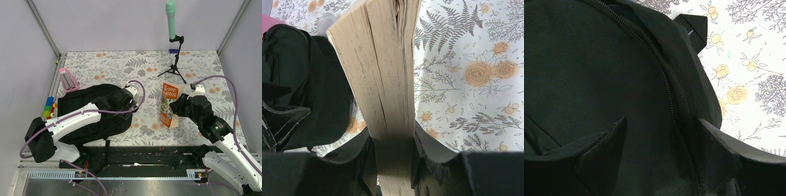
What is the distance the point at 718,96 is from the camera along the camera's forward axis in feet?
0.81

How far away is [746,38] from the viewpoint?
22.5cm

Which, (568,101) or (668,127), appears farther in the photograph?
(568,101)

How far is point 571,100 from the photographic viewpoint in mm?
183

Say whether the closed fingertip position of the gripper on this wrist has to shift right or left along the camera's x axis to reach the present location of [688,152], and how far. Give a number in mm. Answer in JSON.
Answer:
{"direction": "right", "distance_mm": 24}

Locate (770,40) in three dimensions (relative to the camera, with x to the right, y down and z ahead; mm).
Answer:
(149, -74, 219)

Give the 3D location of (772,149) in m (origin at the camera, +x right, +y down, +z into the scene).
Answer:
(0.170, 0.074, 0.245)

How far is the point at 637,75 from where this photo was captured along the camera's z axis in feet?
0.47

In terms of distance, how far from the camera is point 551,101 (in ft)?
0.62

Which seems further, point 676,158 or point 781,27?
point 781,27

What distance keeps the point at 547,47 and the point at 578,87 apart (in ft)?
0.14

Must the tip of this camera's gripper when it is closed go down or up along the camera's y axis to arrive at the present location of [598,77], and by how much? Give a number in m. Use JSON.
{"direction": "up", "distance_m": 0.038}

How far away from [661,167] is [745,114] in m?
0.15

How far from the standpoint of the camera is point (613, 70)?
0.15m

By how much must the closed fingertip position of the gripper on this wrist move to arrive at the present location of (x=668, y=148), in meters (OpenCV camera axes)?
(0.008, 0.024, 0.003)

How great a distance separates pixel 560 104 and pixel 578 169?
14.2 cm

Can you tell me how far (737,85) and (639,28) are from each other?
169 millimetres

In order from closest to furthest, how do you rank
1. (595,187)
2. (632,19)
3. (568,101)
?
(595,187) → (632,19) → (568,101)

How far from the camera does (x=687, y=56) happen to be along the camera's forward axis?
0.471 feet

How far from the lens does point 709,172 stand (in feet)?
0.33

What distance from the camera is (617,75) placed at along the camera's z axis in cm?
15.1

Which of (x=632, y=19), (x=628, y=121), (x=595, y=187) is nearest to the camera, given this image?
(x=595, y=187)

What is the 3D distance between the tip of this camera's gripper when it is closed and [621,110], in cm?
3.8

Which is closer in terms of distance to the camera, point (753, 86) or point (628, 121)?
point (628, 121)

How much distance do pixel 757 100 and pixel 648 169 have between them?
0.17 meters

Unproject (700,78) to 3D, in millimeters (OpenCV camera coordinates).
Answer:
(40, -16, 151)

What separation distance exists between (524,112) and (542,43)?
3.58 inches
